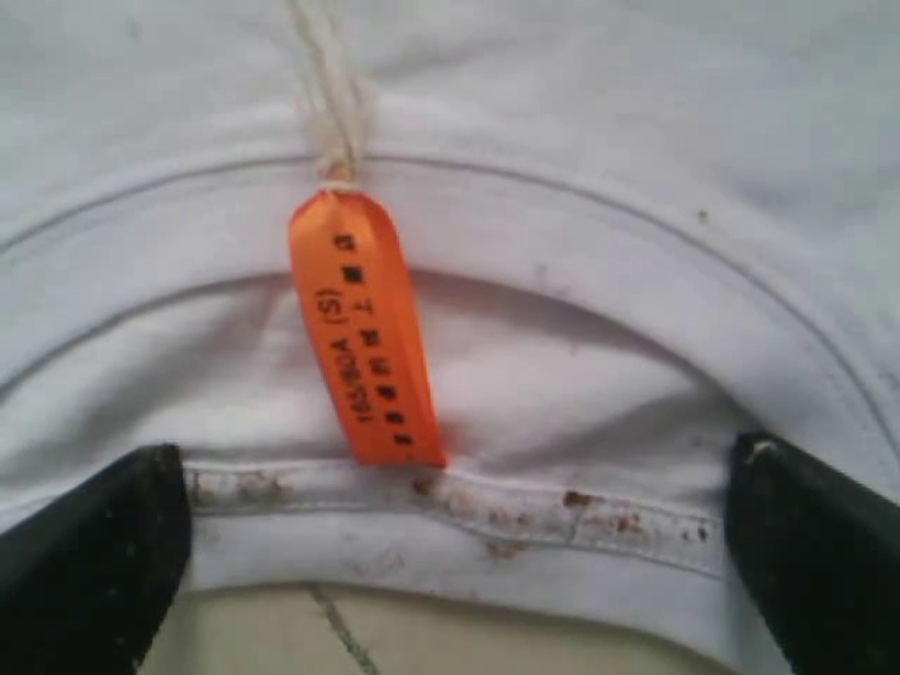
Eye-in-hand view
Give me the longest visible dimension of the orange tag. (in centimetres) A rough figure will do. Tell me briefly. Roughly 5 centimetres at its longest.
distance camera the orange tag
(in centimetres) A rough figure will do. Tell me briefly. Around 10 centimetres.
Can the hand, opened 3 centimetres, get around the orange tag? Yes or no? Yes
